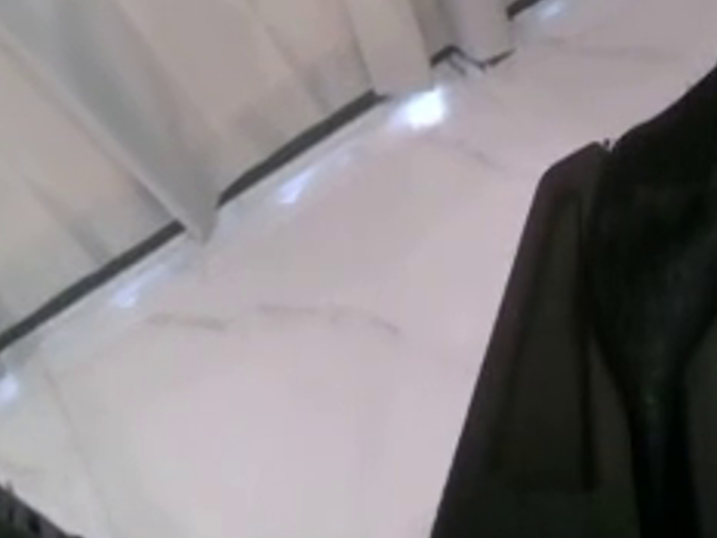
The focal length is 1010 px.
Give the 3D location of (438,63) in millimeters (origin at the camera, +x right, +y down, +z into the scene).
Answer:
(140, -347, 1671)

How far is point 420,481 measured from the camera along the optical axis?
127.5 cm

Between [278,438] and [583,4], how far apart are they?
0.892m

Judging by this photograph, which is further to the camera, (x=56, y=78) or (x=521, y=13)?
(x=521, y=13)

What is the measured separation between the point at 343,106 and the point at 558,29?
0.389 metres

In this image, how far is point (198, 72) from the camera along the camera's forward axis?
4.990 feet

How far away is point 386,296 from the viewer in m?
1.457

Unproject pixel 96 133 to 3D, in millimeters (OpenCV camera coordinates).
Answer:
(-350, -189, 1453)

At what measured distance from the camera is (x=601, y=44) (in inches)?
63.55

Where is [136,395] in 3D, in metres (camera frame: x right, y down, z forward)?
(-0.301, 0.176, 1.501)

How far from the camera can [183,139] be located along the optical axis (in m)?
1.561

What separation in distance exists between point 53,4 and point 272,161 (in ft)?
1.472

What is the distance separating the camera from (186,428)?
1.441m

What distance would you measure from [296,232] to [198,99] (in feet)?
0.809

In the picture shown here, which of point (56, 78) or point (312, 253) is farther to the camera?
point (312, 253)

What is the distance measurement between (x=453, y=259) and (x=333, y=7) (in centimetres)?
44.1

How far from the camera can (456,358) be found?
4.457 feet

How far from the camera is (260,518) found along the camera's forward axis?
132.1 centimetres

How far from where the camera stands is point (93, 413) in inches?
59.36

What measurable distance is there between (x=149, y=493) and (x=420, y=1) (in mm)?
824
